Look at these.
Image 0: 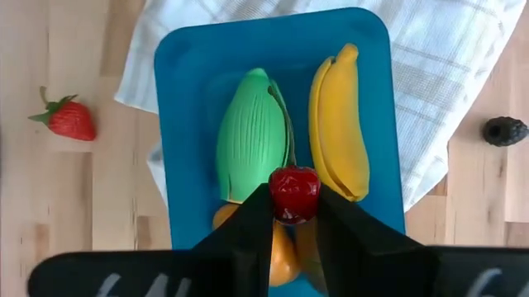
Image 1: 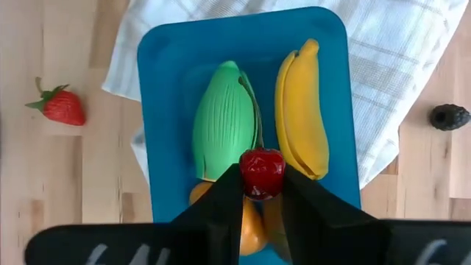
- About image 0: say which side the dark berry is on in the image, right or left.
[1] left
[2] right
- [2] right
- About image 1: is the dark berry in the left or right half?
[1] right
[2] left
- [1] right
